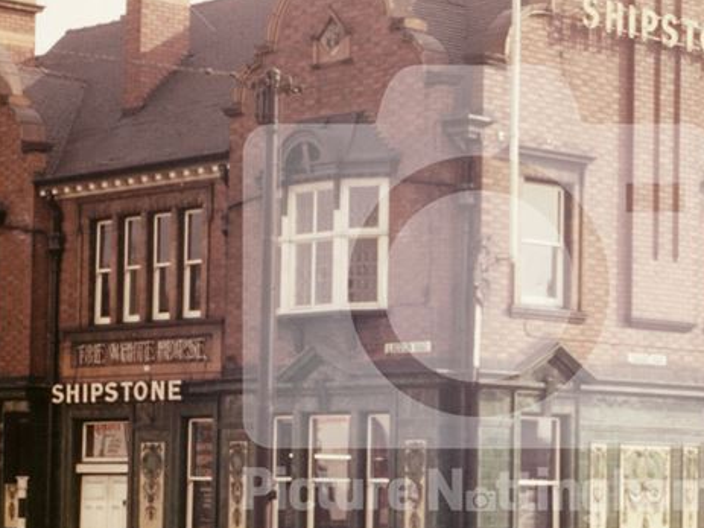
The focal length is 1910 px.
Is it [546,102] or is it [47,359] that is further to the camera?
[47,359]

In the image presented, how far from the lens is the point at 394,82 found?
27.3 m

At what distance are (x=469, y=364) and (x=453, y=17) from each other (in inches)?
223

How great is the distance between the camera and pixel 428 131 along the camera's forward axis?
2685cm

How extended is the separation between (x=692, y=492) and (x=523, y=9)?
25.4 feet

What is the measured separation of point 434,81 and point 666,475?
6946 mm

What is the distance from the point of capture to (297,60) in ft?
95.2

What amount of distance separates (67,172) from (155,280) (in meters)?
3.01

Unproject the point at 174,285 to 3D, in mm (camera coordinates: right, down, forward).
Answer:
(-2919, 352, 31669)

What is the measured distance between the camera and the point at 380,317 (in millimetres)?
27149

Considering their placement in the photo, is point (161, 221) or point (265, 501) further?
point (161, 221)

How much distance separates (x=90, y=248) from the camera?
3341cm

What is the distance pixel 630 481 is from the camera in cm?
2794

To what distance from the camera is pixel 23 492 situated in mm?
29613

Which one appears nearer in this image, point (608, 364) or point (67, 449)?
point (608, 364)

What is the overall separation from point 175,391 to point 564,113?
8028 mm

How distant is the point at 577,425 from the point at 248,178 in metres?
6.48

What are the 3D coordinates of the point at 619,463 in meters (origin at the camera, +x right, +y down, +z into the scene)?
(3.93, 2.93, 27.82)

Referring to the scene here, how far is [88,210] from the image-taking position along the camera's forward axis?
33489 mm

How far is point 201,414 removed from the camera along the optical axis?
101ft

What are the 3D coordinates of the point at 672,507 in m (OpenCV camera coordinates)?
(4.83, 3.67, 28.47)
